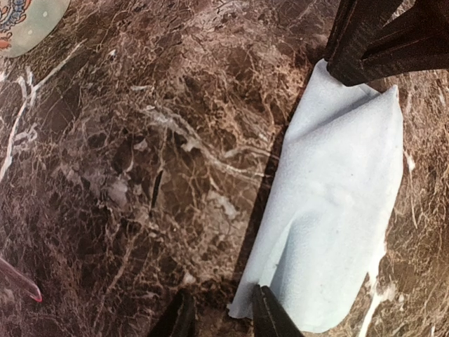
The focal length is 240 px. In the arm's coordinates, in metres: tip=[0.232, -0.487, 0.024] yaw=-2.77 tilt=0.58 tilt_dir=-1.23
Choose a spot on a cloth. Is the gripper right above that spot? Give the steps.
Cloth: at (337, 182)
Spot straight below the gripper: (223, 290)
Offset right in the image ~ 0.053 m
Offset up in the image ~ 0.048 m
Image right, in the arm's axes = (cos(yaw), sin(yaw)) = (cos(-2.77), sin(-2.77)) = (-0.932, -0.363)
Image up, in the arm's axes = (-sin(yaw), cos(yaw)) = (0.363, -0.932)
Move = offset right * image right + offset up * image up = 0.053 * (-0.932, -0.363) + 0.048 * (0.363, -0.932) = (-0.032, -0.064) m
New position = tip + move = (0.232, -0.487) + (-0.032, -0.064) = (0.200, -0.551) m
Length of the move = sqrt((-0.032)**2 + (-0.064)**2) = 0.072 m
Lined up (within 0.02 m)? 0.072 >= 0.02, so no
